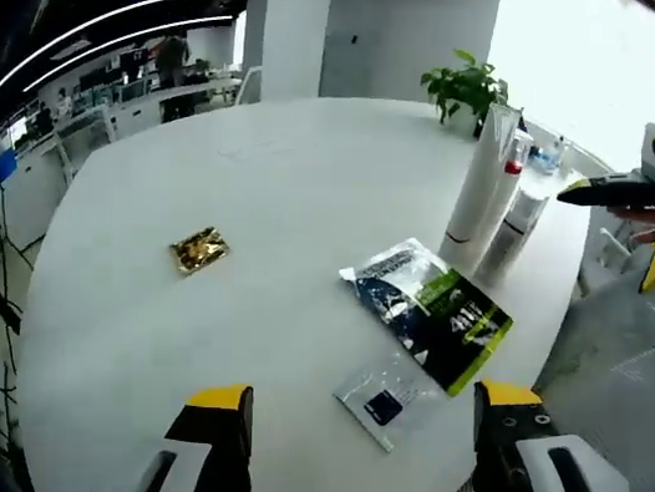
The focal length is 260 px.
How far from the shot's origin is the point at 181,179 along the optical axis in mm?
415

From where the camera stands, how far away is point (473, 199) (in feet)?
0.777

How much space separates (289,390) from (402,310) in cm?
12.4

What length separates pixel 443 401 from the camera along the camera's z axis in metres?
0.166

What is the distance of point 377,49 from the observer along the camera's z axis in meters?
2.429

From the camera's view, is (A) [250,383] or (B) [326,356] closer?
(A) [250,383]

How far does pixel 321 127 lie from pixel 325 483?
74.0 cm

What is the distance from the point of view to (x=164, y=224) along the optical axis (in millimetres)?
315

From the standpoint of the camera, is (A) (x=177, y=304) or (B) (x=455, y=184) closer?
(A) (x=177, y=304)

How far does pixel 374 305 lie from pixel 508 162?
216 millimetres

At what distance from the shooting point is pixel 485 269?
260 millimetres

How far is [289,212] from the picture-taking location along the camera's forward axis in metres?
0.345

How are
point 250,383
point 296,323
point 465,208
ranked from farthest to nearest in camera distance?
1. point 465,208
2. point 296,323
3. point 250,383

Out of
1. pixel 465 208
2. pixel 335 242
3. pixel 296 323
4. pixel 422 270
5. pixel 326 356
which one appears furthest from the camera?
pixel 335 242

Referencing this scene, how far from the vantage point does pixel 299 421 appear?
155mm

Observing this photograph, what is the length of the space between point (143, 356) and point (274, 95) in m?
2.922

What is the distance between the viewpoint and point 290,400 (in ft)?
0.548

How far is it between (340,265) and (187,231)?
202 millimetres

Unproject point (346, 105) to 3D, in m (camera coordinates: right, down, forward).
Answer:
(0.067, -0.595, 0.999)

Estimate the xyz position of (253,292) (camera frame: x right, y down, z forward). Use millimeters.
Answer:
(-71, 43, 242)

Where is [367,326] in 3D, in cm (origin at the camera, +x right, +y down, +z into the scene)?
(3.5, 7.0, 22.0)

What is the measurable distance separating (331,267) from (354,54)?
3.472 meters

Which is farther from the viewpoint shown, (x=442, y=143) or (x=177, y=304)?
(x=442, y=143)
